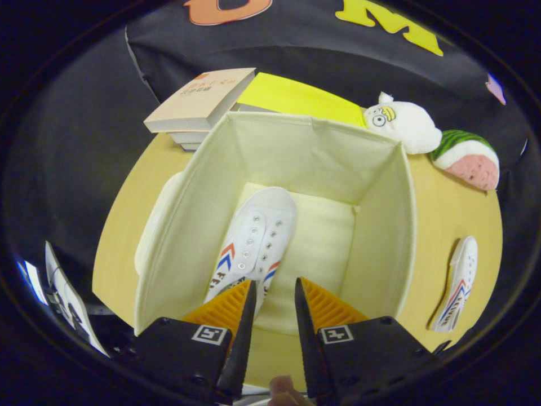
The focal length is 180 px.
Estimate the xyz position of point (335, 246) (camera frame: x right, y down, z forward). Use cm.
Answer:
(9.4, 7.3, 24.8)

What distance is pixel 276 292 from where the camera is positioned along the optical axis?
22.1cm

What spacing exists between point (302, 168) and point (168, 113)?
0.255 metres

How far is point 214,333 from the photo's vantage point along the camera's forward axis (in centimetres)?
6.0

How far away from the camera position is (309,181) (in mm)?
254

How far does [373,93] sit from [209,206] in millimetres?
601

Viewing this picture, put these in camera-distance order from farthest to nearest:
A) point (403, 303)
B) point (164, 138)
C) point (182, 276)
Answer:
point (164, 138) → point (182, 276) → point (403, 303)

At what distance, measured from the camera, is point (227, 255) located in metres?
0.214

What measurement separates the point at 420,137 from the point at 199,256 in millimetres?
456

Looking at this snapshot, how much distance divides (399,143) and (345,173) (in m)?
0.086

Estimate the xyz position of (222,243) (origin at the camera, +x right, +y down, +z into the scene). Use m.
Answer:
(-0.068, 0.066, 0.247)

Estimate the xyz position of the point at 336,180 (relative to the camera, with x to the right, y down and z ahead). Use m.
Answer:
(0.089, -0.036, 0.234)

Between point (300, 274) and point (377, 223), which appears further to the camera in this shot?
point (300, 274)

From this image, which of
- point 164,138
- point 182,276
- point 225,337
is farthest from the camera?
point 164,138

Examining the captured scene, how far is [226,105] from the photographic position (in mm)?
262

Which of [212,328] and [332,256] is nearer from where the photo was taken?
[212,328]

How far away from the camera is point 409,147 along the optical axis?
0.895 ft

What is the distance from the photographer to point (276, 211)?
0.796 feet

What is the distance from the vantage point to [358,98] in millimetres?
444

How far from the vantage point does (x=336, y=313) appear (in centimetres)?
8.3

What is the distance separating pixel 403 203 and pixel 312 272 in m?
0.162

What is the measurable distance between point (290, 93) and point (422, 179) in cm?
35.8

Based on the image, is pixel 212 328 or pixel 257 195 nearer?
pixel 212 328
